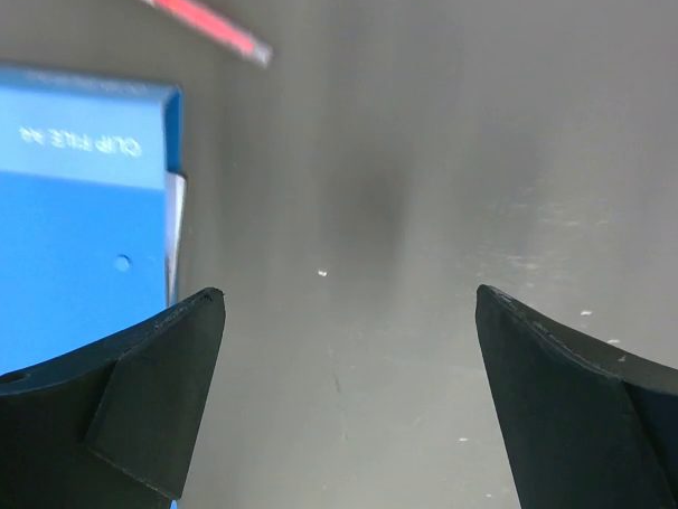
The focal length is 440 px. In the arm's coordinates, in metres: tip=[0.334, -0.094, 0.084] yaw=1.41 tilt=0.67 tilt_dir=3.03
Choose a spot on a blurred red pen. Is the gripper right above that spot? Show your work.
Blurred red pen: at (199, 17)
Where the gripper would land: (353, 254)
Gap right in the picture ≈ -0.065 m
Gap up in the picture ≈ 0.105 m
Picture right, in the arm's axes = (cos(yaw), sin(yaw)) = (cos(1.41), sin(1.41)) = (0.160, 0.987)
Picture up, in the arm's axes = (-sin(yaw), cos(yaw)) = (-0.987, 0.160)
Move = gap right * picture right + gap up * picture up = -0.065 * (0.160, 0.987) + 0.105 * (-0.987, 0.160) = (-0.114, -0.047) m
Target = tip + move = (0.334, -0.094) + (-0.114, -0.047) = (0.220, -0.141) m
Distance to move = sqrt((-0.114)^2 + (-0.047)^2) = 0.123 m
Lined up (within 0.02 m)? 0.123 >= 0.02, so no
